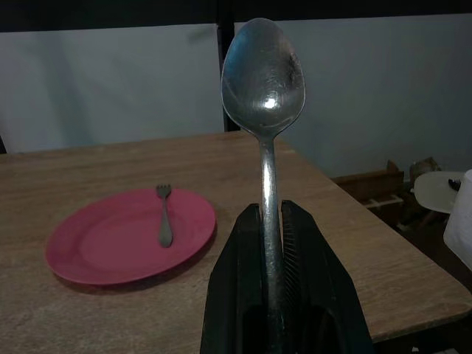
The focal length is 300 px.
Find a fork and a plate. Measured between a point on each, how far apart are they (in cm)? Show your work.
Fork: pixel (163, 189), depth ≈ 45.0 cm
Plate: pixel (105, 245), depth ≈ 35.0 cm
Gap across the image ≈ 7.4 cm
Depth gap = 45.0 − 35.0 = 10.0 cm
Straight-line distance = √(gap across the image² + depth gap²) = √(7.4² + 10.0²) = 12.4 cm
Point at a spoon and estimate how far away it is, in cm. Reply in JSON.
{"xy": [262, 82], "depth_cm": 12.3}
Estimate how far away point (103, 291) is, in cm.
28.3
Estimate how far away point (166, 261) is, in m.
0.308
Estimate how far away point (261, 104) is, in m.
0.122
